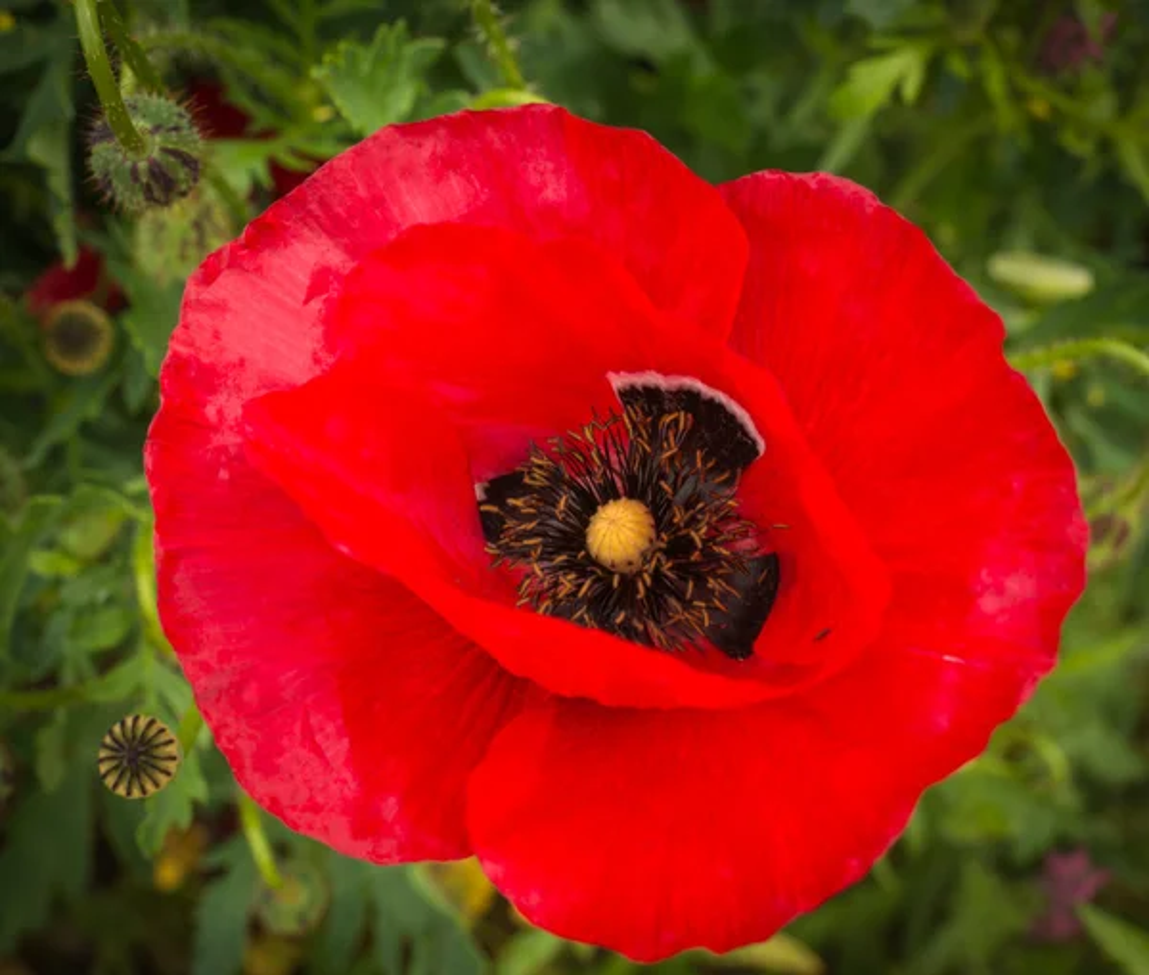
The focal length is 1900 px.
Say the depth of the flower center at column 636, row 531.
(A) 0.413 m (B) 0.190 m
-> (B)
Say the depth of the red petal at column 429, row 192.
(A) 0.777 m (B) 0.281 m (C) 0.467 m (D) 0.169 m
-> (D)
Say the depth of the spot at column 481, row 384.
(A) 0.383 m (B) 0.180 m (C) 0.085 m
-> (B)
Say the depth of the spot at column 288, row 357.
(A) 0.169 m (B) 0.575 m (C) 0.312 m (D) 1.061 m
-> (A)
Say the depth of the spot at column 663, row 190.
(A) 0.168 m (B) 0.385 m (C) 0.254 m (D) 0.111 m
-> (A)
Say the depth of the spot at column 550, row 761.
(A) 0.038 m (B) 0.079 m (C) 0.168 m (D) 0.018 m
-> (C)
